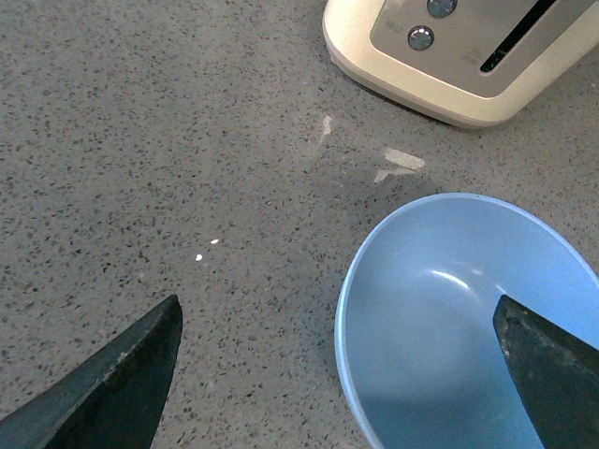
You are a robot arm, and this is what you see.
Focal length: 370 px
the blue bowl located at (449, 327) forward distance from tips along the gripper's pointing direction (inches): 2.9
the blue bowl located at (449, 327) alignment move from the gripper's centerline (inches; use signs: + is left and down): (-3.0, +3.2)
